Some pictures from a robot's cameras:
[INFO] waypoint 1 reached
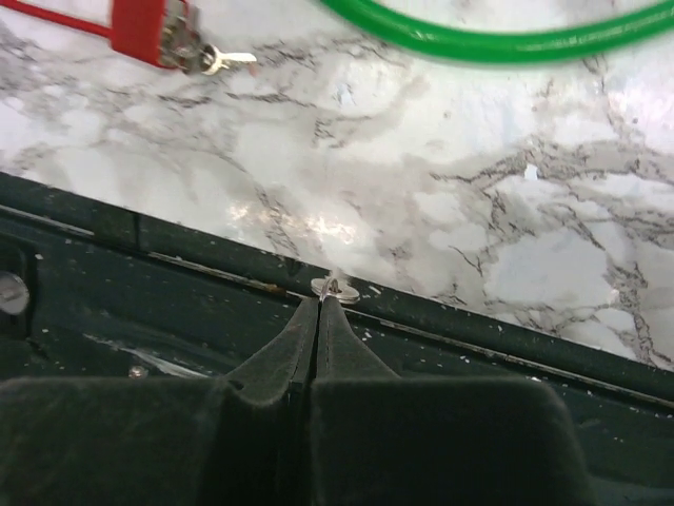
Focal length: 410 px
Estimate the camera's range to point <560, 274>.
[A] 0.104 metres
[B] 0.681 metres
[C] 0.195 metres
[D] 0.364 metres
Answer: [C]
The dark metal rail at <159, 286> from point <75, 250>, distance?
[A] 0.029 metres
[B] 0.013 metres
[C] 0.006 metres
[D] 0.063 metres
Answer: [D]
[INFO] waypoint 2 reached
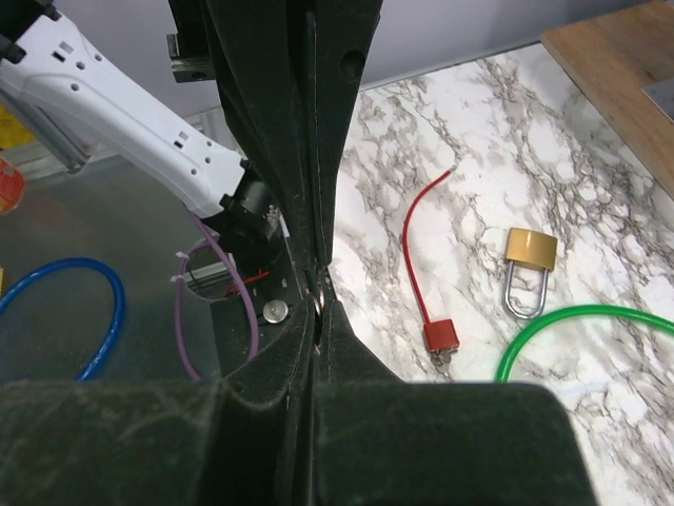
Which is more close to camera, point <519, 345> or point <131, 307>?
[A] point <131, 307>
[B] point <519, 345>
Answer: [B]
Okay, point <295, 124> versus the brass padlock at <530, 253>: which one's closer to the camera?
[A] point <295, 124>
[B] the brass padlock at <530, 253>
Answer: [A]
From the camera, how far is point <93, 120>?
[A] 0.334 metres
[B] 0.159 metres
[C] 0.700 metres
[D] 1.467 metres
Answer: [A]
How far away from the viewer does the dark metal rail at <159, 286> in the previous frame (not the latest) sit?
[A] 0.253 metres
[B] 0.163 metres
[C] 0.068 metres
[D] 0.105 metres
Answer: [A]
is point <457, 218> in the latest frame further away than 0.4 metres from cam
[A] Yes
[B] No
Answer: [A]
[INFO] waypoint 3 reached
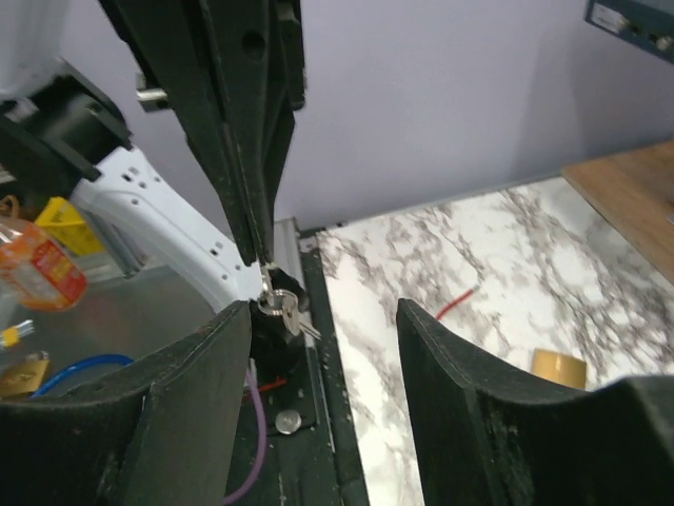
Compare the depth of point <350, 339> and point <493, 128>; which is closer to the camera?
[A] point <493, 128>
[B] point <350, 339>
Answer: [B]
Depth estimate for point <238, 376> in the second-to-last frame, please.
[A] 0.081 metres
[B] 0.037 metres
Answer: [A]
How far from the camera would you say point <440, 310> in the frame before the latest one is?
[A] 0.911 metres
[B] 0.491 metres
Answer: [B]
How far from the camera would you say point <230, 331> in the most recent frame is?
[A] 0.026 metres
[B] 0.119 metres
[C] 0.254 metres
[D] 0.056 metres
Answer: [B]
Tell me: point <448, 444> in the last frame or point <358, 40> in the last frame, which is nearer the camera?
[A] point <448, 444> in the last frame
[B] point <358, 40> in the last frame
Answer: [A]
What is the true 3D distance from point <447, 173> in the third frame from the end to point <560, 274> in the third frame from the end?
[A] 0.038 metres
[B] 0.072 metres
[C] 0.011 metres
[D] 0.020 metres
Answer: [B]
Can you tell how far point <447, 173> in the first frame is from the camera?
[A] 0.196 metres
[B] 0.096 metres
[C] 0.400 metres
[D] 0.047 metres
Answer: [A]
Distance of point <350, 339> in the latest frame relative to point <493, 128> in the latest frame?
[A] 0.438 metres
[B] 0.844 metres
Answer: [A]
